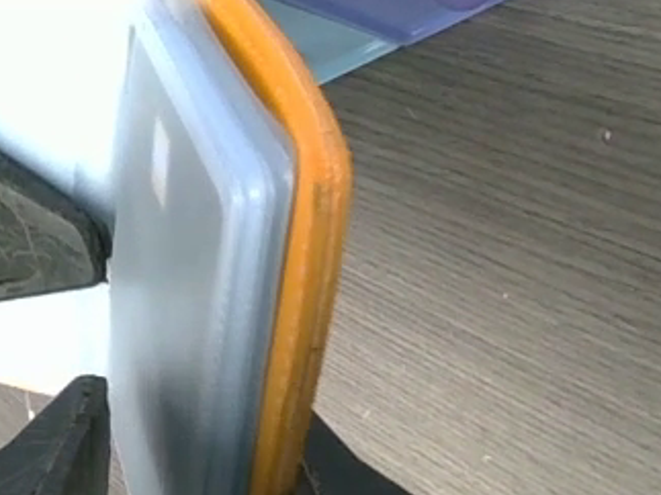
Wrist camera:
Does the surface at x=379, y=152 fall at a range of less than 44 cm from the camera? Yes
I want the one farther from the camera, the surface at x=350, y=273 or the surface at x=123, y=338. The surface at x=350, y=273 is deeper.
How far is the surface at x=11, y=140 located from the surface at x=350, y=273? About 16.0 cm apart.
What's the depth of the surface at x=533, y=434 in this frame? I'd estimate 26.5 cm.
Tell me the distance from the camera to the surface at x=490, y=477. The surface at x=490, y=477 sits about 27.2 cm away.
